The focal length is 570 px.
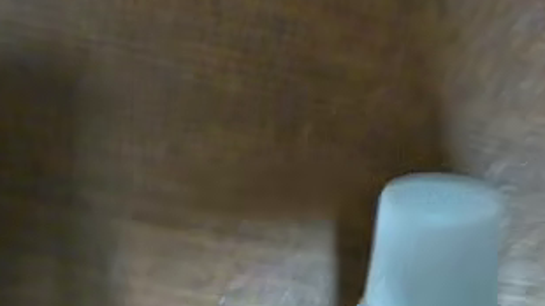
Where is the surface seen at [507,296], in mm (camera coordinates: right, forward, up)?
(40, 94, -25)

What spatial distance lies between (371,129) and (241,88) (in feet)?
0.067

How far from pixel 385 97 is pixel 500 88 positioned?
0.017 meters

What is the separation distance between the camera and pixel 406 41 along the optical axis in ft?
0.272

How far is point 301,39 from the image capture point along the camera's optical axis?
0.083 m

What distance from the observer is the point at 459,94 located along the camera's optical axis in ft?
0.279

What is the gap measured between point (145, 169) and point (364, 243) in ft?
0.120

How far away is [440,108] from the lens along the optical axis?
86mm

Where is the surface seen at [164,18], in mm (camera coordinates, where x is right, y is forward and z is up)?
(-15, 82, 19)

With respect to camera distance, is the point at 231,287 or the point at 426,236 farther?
the point at 231,287

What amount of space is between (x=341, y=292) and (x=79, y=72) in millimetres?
53

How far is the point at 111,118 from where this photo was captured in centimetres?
8.6

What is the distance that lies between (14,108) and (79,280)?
2.9 cm

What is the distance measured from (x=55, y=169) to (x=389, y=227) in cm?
5.1

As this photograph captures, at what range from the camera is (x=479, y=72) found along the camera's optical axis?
0.084 metres

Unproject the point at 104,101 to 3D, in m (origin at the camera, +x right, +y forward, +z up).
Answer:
(-0.024, 0.085, 0.007)

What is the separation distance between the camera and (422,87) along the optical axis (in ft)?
0.278

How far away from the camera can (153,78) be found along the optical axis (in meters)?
0.084

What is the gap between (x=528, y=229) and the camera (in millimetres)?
91
